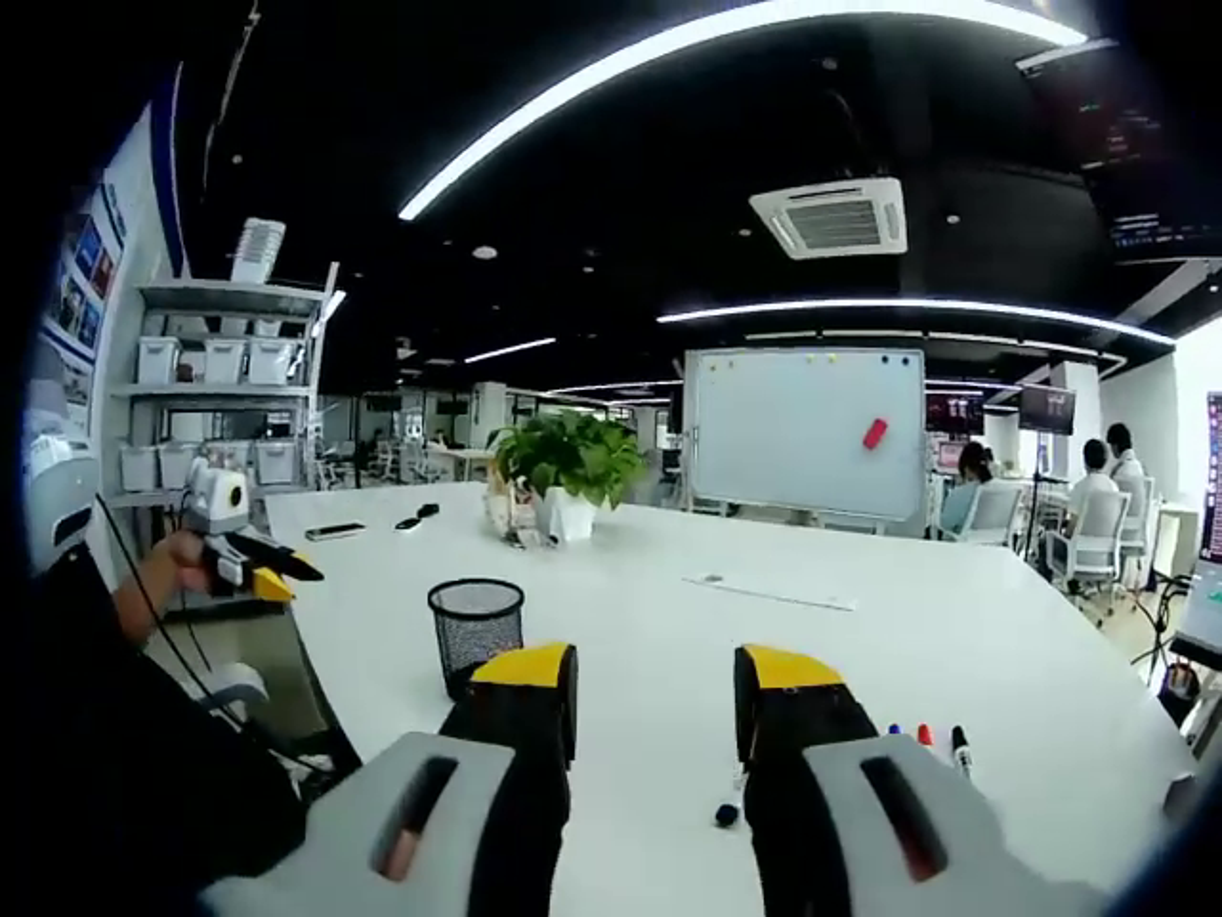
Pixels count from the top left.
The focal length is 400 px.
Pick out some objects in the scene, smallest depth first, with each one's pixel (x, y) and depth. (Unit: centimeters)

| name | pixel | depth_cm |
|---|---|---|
| black mesh pen holder | [476, 619] | 28.2 |
| green potted plant | [575, 463] | 85.2 |
| whiteboard | [839, 430] | 130.1 |
| black monitor | [946, 413] | 258.1 |

